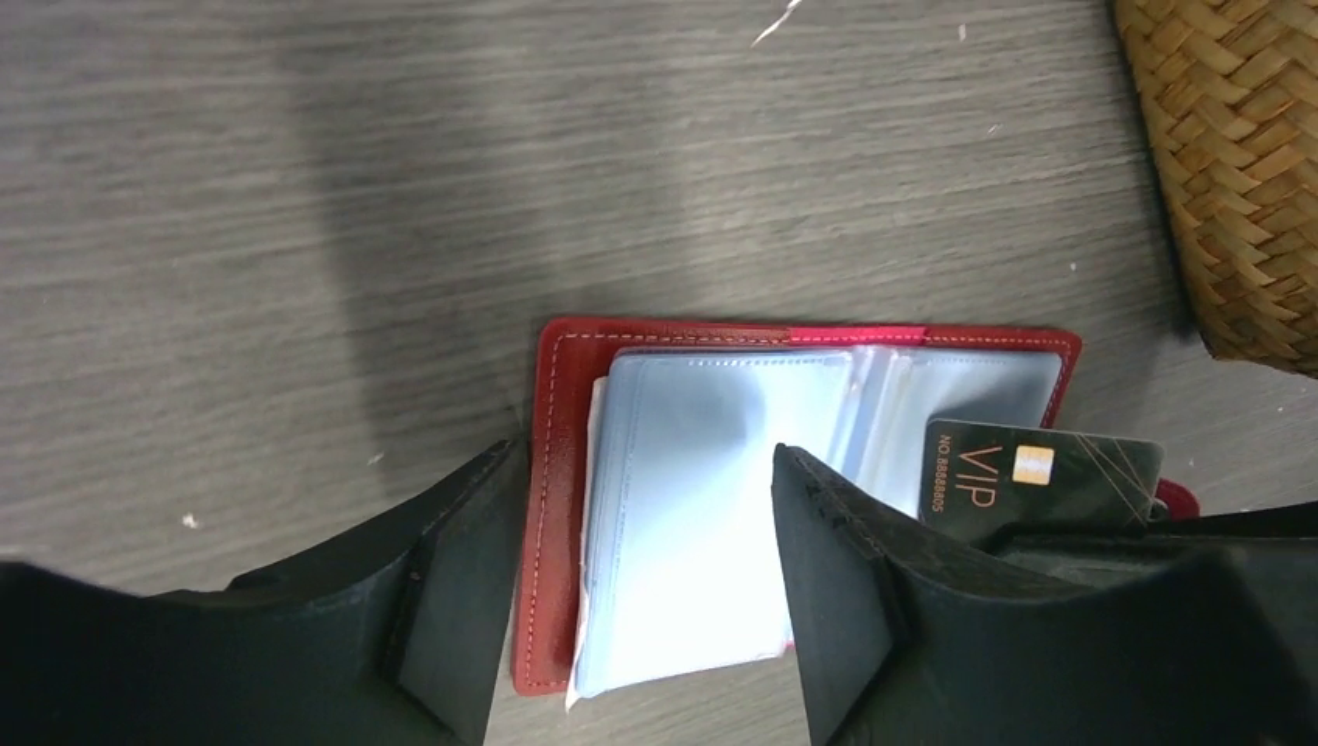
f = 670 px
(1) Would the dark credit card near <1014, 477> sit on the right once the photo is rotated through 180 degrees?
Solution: no
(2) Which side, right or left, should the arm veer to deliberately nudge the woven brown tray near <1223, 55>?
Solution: right
